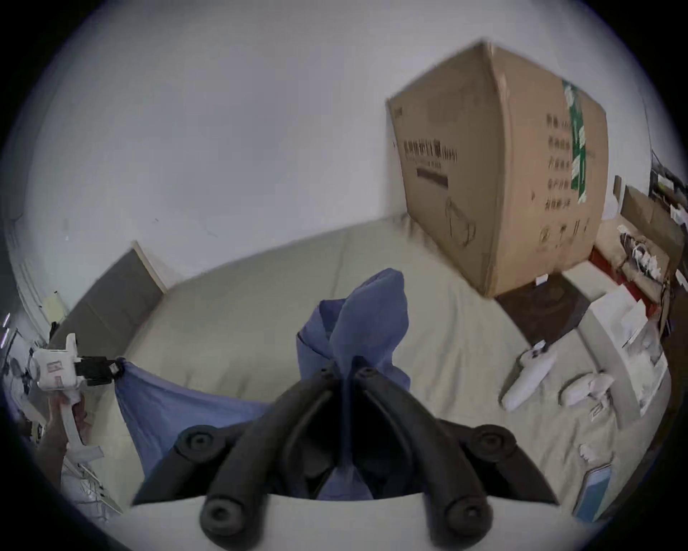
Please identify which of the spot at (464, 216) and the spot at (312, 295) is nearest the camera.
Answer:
The spot at (464, 216).
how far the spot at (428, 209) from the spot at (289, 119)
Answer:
0.627 meters.
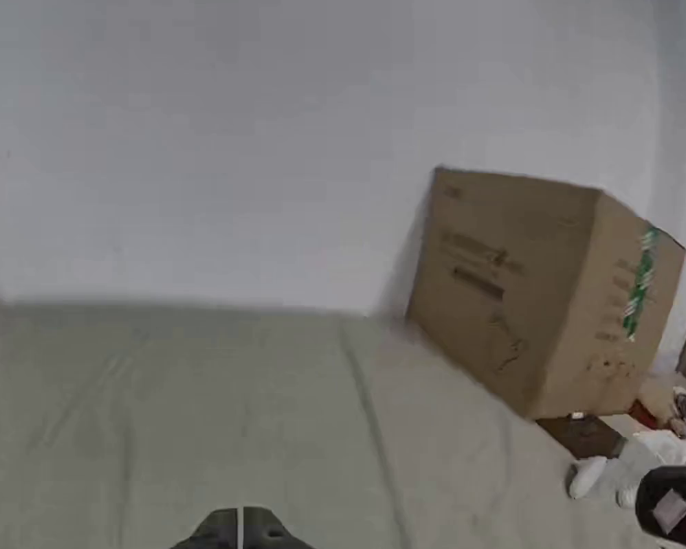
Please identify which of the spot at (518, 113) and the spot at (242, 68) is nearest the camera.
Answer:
The spot at (242, 68).
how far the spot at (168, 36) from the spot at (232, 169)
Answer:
0.417 meters.
